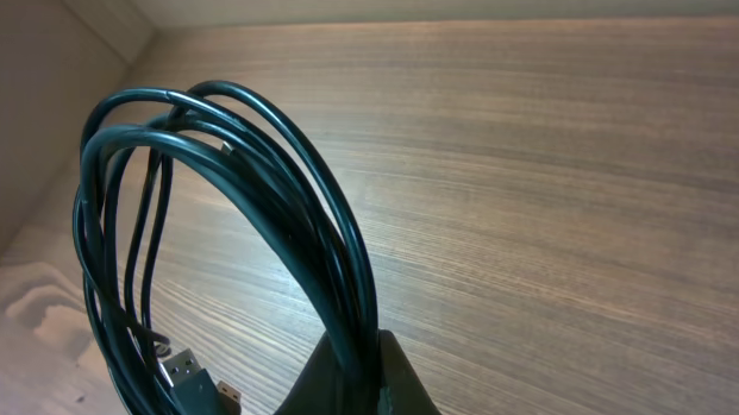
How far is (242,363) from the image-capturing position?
45.7 centimetres

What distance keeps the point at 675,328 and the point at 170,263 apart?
603 millimetres

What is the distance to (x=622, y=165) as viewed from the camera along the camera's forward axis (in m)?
0.419

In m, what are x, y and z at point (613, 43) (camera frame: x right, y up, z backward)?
(0.307, 0.207, -0.488)

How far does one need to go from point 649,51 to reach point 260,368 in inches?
23.54

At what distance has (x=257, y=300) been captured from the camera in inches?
19.19

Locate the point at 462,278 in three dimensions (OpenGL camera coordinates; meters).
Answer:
(0.100, -0.077, -0.420)

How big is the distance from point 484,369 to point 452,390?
0.038 metres

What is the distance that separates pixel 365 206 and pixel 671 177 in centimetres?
33.1

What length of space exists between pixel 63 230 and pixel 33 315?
15.1cm

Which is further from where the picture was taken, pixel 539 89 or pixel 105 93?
pixel 105 93

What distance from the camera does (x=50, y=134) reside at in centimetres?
73.8

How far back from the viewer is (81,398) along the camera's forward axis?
507 millimetres

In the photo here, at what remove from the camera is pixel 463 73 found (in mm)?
542

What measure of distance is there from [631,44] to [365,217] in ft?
1.287

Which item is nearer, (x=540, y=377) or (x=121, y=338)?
(x=121, y=338)

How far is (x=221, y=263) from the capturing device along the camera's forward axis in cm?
53.0

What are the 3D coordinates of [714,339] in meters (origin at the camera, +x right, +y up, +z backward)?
(0.294, -0.113, -0.333)

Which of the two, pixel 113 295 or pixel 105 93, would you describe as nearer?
pixel 113 295

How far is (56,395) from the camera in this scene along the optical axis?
1.716 feet

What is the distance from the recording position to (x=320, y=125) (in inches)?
23.04

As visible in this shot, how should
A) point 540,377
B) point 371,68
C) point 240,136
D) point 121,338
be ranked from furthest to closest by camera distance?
1. point 371,68
2. point 540,377
3. point 121,338
4. point 240,136

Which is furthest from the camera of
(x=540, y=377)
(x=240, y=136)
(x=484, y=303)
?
(x=484, y=303)
